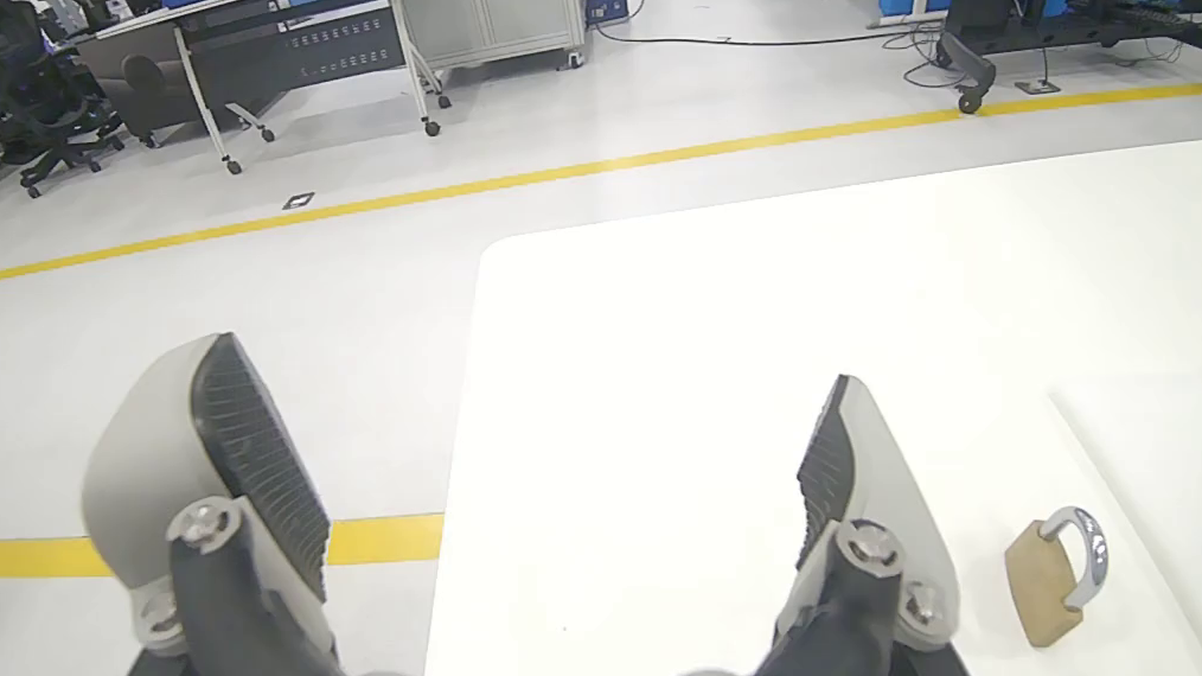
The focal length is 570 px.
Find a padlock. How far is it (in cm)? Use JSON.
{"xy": [1060, 576], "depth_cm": 22.3}
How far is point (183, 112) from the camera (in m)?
3.156
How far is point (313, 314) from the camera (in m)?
1.754
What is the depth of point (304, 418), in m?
1.437
